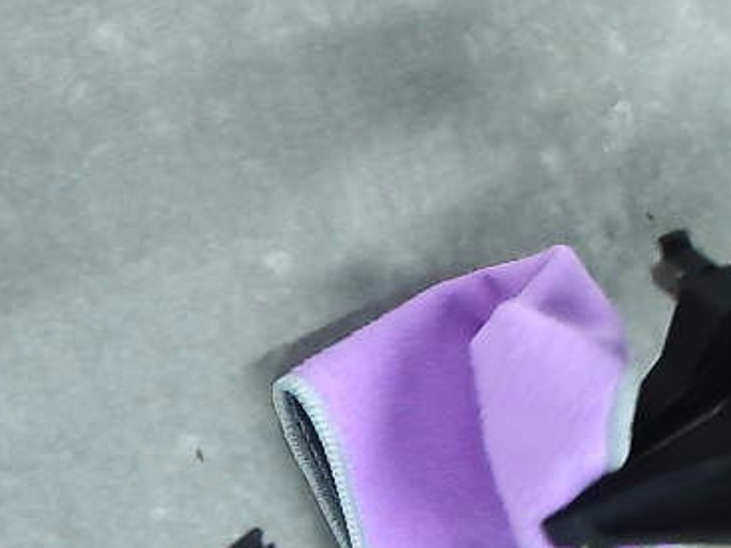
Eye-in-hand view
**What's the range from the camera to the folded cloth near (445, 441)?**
30.9 centimeters from the camera.

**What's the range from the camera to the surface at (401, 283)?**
33.5 centimeters from the camera.

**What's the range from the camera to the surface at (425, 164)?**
34.9 centimeters from the camera.

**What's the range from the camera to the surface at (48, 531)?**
27.0 centimeters from the camera.

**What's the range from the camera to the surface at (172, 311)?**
29.8 centimeters from the camera.

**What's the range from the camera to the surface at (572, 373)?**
24.0 centimeters from the camera.

